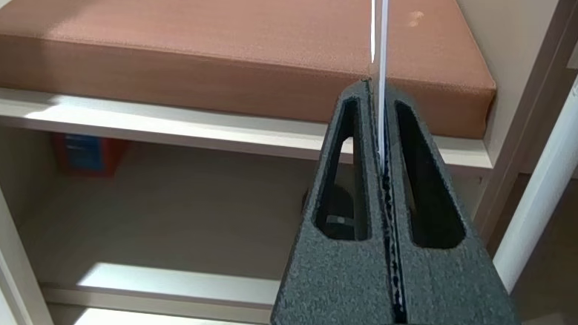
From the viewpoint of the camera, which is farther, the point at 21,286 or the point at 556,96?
the point at 21,286

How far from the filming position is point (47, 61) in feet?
2.063

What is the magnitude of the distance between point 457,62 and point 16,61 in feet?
1.910

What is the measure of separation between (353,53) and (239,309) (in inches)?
19.38

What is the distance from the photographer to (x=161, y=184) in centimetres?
101.1

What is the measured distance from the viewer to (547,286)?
95.0cm

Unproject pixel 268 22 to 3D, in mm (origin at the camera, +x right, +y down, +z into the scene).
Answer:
(-28, -199, 671)

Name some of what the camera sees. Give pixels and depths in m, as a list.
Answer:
- brown cushion (236,18): 0.675 m

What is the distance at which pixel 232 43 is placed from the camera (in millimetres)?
620

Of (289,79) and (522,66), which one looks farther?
(289,79)

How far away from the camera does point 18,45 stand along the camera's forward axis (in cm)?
61.9

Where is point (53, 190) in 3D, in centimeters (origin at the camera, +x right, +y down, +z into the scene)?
(-45.9, 5.3, 98.2)

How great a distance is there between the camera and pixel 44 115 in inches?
24.77

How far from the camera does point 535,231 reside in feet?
1.816

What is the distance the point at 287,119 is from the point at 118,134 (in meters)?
0.218

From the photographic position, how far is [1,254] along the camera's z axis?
2.192 feet

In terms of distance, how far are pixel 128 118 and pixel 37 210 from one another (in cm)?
43.3
